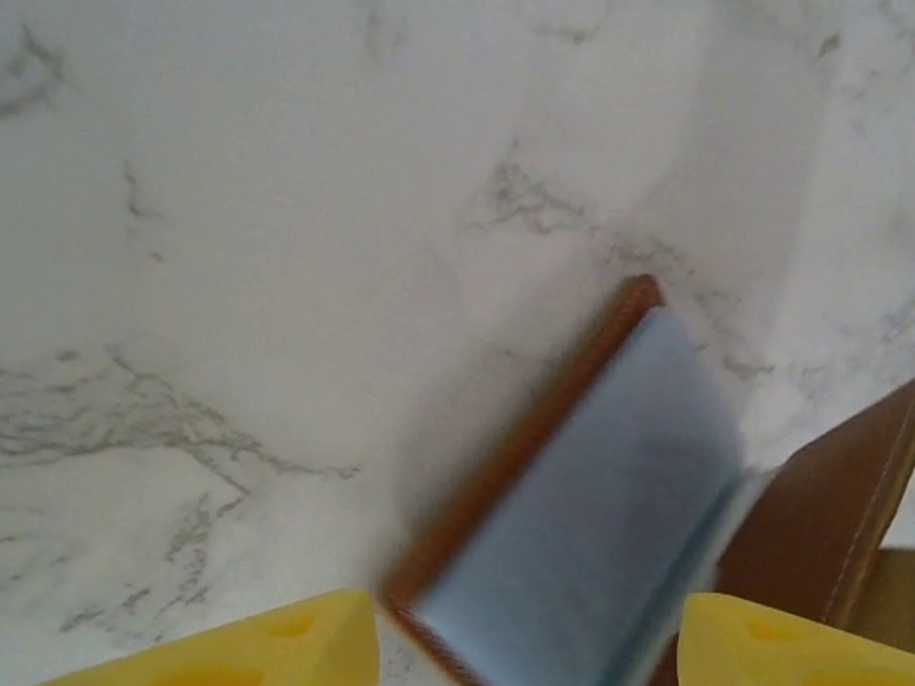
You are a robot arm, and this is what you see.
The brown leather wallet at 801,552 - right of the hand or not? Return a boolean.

True

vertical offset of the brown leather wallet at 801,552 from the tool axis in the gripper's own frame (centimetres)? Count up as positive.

-2.1

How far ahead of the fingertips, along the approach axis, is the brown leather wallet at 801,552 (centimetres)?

4.0

